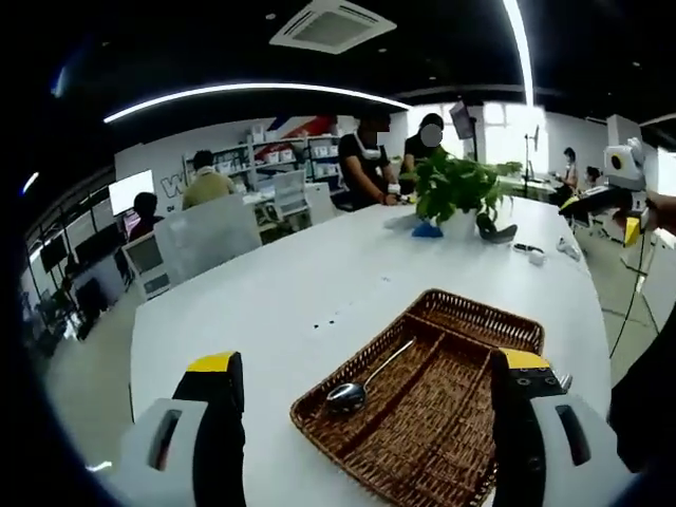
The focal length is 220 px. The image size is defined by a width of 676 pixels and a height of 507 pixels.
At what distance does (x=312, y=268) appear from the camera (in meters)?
0.672

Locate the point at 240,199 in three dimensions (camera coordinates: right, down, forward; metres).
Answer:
(-0.544, -0.281, 0.908)

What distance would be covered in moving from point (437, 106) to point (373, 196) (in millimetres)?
4779

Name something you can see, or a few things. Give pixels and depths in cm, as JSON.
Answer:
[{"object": "wicker tray", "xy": [454, 317], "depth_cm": 40.6}]

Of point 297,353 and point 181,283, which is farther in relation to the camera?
point 181,283

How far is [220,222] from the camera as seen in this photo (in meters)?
0.841

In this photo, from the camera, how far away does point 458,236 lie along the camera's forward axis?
2.481 ft

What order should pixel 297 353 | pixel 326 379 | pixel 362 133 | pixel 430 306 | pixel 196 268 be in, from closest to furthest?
pixel 326 379, pixel 297 353, pixel 430 306, pixel 196 268, pixel 362 133

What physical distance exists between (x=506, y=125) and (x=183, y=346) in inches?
227.09

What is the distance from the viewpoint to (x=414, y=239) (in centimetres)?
80.7

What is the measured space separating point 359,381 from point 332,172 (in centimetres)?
512.9

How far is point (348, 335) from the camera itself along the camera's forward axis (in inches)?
15.98

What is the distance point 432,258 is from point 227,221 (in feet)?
2.805

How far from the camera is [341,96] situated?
174.64 inches

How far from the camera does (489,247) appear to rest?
0.688 metres

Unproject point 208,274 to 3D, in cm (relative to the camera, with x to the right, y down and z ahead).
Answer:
(-55.9, 5.4, 70.1)

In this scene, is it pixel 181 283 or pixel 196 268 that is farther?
pixel 196 268

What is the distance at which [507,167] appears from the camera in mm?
3148
